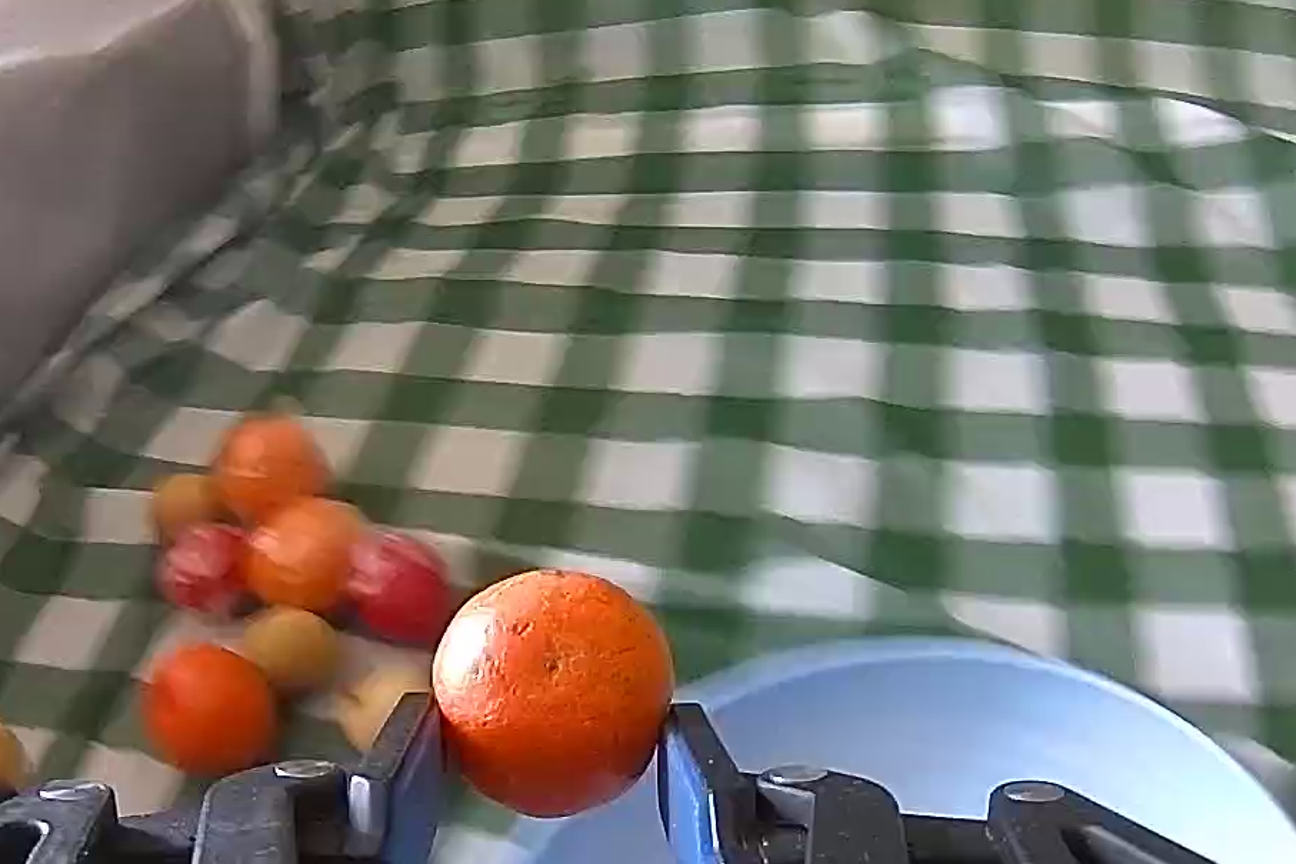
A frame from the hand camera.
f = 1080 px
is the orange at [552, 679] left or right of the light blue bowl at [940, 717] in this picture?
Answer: Left
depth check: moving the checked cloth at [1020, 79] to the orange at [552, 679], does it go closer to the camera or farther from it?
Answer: Closer
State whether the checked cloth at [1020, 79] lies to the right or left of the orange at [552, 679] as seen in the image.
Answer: Right
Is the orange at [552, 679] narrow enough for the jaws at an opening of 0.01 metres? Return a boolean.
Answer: False
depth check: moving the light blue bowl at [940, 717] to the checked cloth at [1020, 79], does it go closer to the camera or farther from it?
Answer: Farther
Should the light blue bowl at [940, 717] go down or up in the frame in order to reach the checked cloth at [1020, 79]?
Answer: Up
